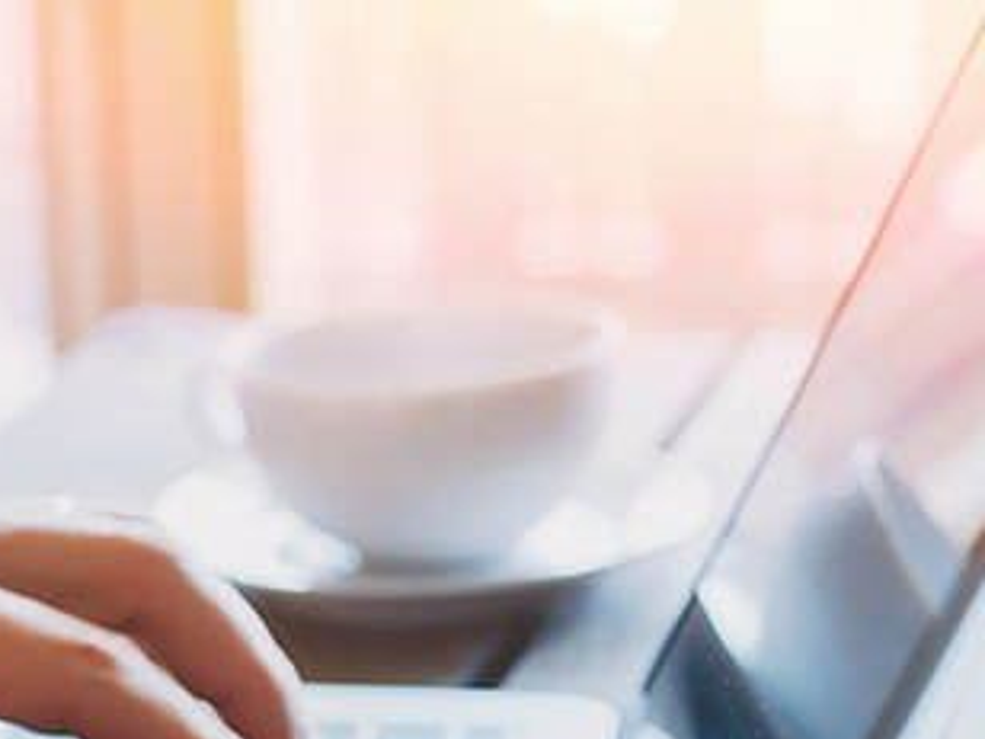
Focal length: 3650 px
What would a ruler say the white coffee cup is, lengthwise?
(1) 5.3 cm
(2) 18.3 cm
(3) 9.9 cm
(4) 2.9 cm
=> (3)
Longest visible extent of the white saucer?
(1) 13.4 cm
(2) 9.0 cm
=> (1)
